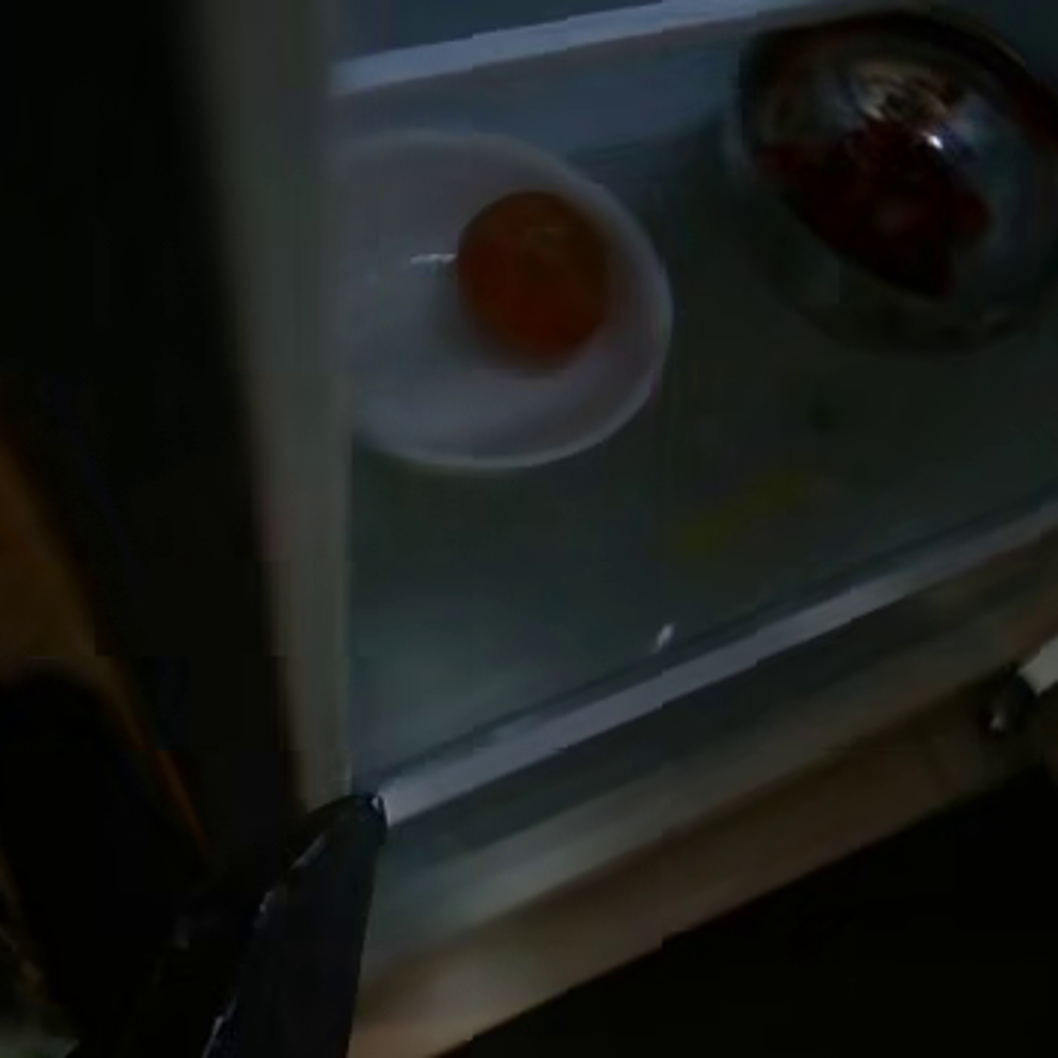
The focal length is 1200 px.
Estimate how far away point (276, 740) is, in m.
0.224
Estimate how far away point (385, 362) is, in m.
0.452
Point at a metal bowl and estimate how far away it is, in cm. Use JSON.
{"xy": [920, 184], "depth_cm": 55.9}
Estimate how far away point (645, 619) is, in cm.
49.1
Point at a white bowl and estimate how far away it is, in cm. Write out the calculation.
Location: (441, 400)
Opposite edges: (505, 137), (505, 468)
Size in the image = 468 − 137 = 331 px
Real size ≈ 13.3 cm
Distance = focal length × real size / size in the image = 1200 × 13.3 / 331 = 48.2 cm
